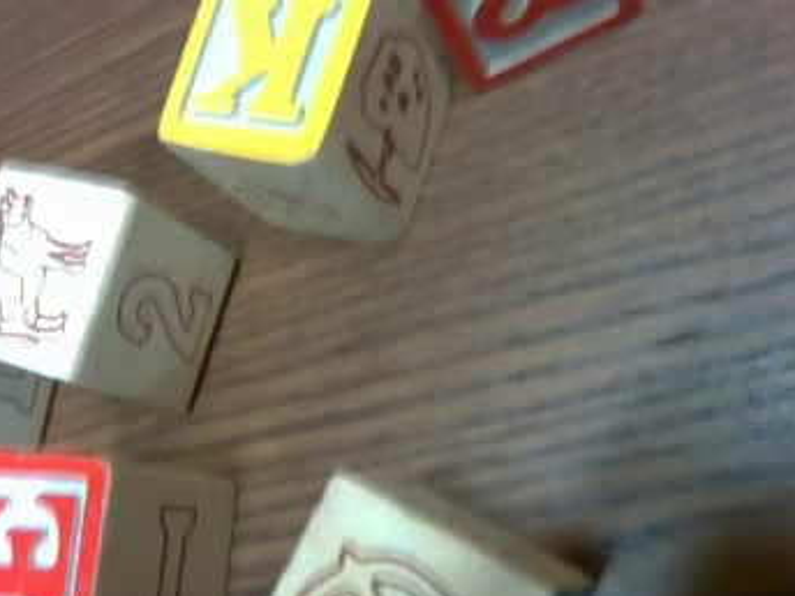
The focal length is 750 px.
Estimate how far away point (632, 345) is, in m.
0.11
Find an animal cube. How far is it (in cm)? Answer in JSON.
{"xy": [308, 100], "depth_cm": 10.2}
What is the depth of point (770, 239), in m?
0.11
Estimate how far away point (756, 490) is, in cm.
10.1
